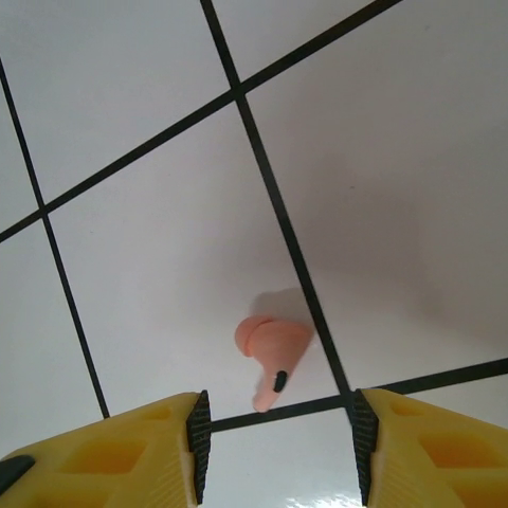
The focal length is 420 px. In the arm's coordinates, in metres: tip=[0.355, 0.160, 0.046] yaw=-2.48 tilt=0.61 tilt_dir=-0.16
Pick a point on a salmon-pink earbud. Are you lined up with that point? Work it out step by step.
Salmon-pink earbud: at (277, 343)
Spot straight below the gripper: (331, 369)
Error right in the picture ≈ -0.015 m
Error up in the picture ≈ 0.008 m
Picture right, in the arm's axes = (cos(yaw), sin(yaw)) = (cos(-2.48), sin(-2.48)) = (-0.789, -0.614)
Picture up, in the arm's axes = (-sin(yaw), cos(yaw)) = (0.614, -0.789)
Move = error right × picture right + error up × picture up = -0.015 × (-0.789, -0.614) + 0.008 × (0.614, -0.789) = (0.017, 0.003) m
Target = tip + move = (0.355, 0.160) + (0.017, 0.003) = (0.372, 0.163) m
Length of the move = √(0.017² + 0.003²) = 0.017 m
Lined up (within 0.02 m)? 0.017 < 0.02, so yes
